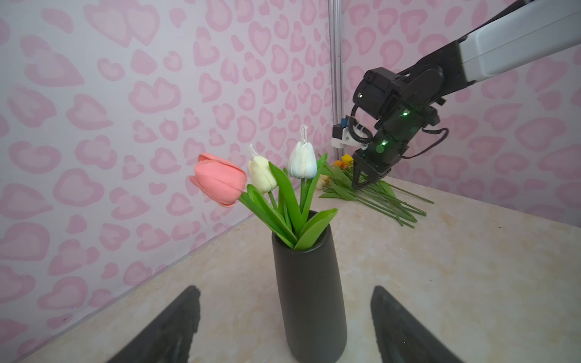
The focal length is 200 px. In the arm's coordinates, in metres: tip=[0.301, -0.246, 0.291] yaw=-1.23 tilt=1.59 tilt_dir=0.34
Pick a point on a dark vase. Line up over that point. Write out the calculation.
Dark vase: pixel (307, 269)
Spot straight below the gripper: below the picture
Gap right in the picture ≈ 0.014 m
Gap up in the picture ≈ 0.097 m
Picture right, in the arm's axes = (cos(yaw), sin(yaw)) = (cos(-1.23), sin(-1.23)) = (0.334, -0.942)
Picture up, in the arm's axes = (-sin(yaw), cos(yaw)) = (0.942, 0.334)
Move = gap right × picture right + gap up × picture up = 0.014 × (0.334, -0.942) + 0.097 × (0.942, 0.334) = (0.096, 0.019) m
Goal = tip + move = (0.301, -0.246) + (0.096, 0.019) = (0.397, -0.227) m
Distance to move = √(0.096² + 0.019²) = 0.098 m
Already lined up (within 0.02 m)? 0.098 ≥ 0.02, so no
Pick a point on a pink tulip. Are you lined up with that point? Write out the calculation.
Pink tulip: pixel (221, 179)
Spot straight below the gripper: below the picture
Gap right in the picture ≈ -0.046 m
Gap up in the picture ≈ 0.088 m
Picture right, in the arm's axes = (cos(yaw), sin(yaw)) = (cos(-1.23), sin(-1.23)) = (0.334, -0.942)
Picture up, in the arm's axes = (-sin(yaw), cos(yaw)) = (0.942, 0.334)
Move = gap right × picture right + gap up × picture up = -0.046 × (0.334, -0.942) + 0.088 × (0.942, 0.334) = (0.068, 0.073) m
Goal = tip + move = (0.301, -0.246) + (0.068, 0.073) = (0.369, -0.173) m
Distance to move = √(0.068² + 0.073²) = 0.100 m
Lined up (within 0.02 m)? 0.100 ≥ 0.02, so no
